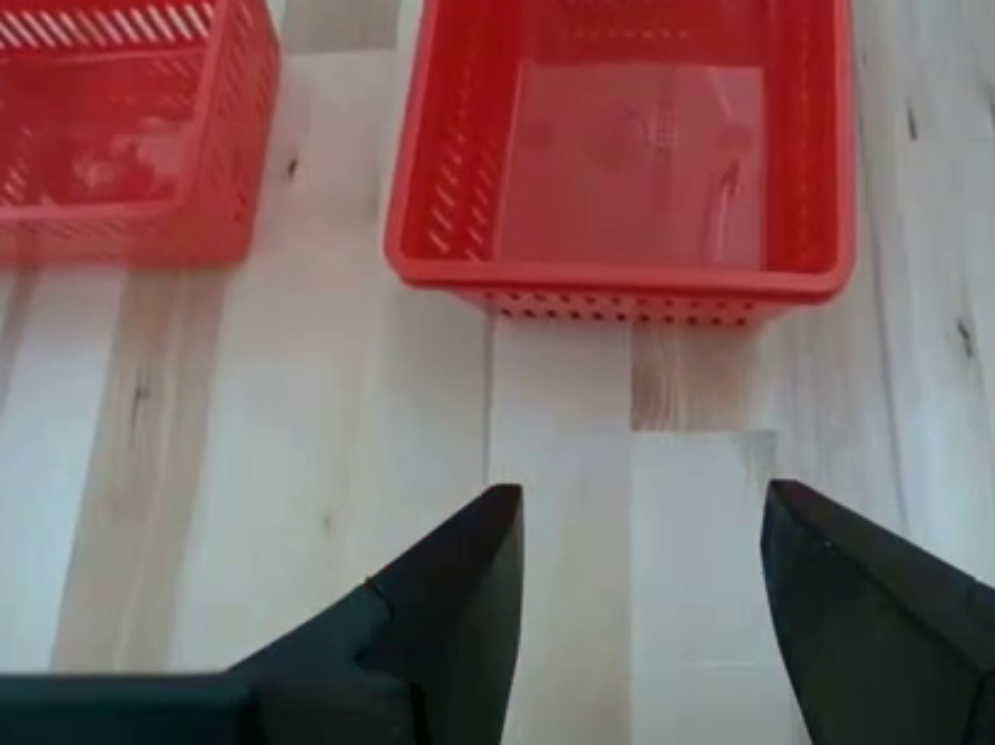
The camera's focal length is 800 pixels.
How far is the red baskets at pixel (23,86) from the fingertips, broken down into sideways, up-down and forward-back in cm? left: 21.9 centimetres, up: 5.7 centimetres and forward: 22.9 centimetres
